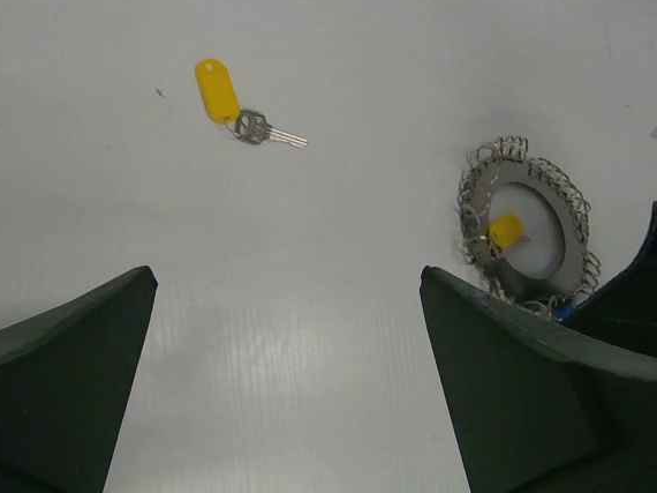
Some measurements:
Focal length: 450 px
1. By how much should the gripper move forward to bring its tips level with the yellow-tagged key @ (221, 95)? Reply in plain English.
In the pointing direction, the distance still to close between the jaws and the yellow-tagged key @ (221, 95) is 17.6 cm.
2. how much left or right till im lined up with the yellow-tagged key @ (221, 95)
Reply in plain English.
The sideways correction needed to align the end effector with the yellow-tagged key @ (221, 95) is 4.5 cm left.
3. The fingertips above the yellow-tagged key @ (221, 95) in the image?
No.
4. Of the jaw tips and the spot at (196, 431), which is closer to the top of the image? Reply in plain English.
The jaw tips are nearer the top of the image than the spot at (196, 431).
